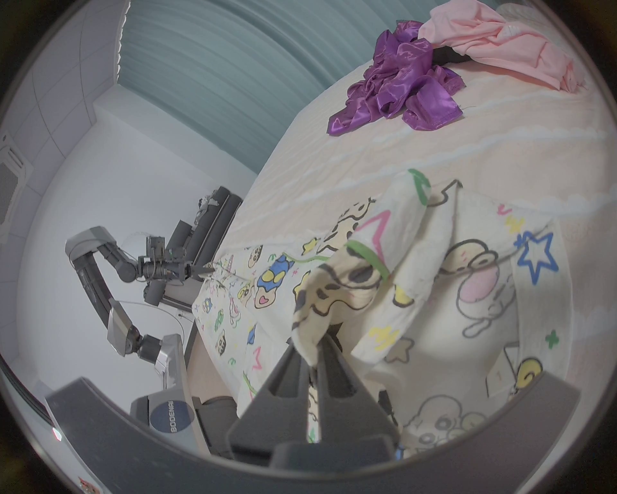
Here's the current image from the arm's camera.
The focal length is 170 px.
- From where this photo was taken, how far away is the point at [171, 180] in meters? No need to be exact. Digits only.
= 1.6
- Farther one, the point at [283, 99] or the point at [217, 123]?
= point at [217, 123]
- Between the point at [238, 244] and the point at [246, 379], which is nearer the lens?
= point at [246, 379]
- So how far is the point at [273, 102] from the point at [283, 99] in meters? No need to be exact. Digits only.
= 0.1
